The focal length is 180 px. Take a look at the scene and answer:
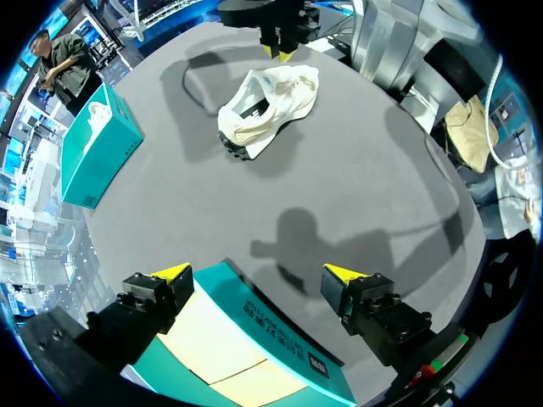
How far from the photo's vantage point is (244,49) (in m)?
0.45

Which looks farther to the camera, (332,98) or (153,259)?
(332,98)

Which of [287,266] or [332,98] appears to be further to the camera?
[332,98]

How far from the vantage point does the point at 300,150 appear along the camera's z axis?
0.35m

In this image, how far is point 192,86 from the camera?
43.0cm

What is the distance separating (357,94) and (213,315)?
628mm

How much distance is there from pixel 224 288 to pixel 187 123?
39.5cm

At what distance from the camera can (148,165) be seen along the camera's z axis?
1.268ft

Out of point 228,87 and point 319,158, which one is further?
point 228,87

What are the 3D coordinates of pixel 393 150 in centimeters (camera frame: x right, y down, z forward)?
(30.1, -12.4, 33.4)

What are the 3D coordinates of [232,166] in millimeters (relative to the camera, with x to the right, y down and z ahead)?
(-68, -75, 361)

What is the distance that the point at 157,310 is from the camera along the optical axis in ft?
0.19

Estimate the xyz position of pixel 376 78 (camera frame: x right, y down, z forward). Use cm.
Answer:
(50.3, -56.9, 55.3)

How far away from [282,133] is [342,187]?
16.8 cm

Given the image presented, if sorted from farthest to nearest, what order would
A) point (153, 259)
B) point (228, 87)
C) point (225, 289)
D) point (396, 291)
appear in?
point (228, 87)
point (153, 259)
point (396, 291)
point (225, 289)

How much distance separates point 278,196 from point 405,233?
11.41 inches

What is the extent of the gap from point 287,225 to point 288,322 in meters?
0.19

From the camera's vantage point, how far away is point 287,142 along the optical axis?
0.36 metres

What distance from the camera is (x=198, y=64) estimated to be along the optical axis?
1.493 feet

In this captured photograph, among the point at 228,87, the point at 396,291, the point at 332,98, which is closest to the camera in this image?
the point at 396,291

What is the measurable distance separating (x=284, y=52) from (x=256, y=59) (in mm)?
305

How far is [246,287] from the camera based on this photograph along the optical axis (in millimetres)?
298

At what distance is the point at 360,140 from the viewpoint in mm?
346
